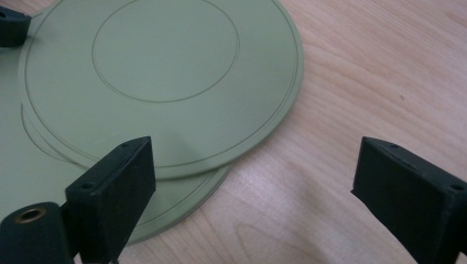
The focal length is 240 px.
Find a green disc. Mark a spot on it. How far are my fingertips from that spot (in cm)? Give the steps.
Where the fingertips would meet: pixel (252, 145), depth ~ 11.2 cm
Green disc: pixel (177, 70), depth ~ 13.2 cm
Ahead = object depth - fingertip depth = 13.2 - 11.2 = 2.0 cm
Right of the fingertips ~ -3.9 cm
Down from the fingertips ~ -4.0 cm
Total distance = sqrt(ahead**2 + right**2 + down**2) = sqrt(2.0**2 + (-3.9)**2 + (-4.0)**2) = 5.9 cm
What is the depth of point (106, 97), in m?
0.123
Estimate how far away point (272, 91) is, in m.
0.133
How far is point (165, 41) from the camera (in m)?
0.140
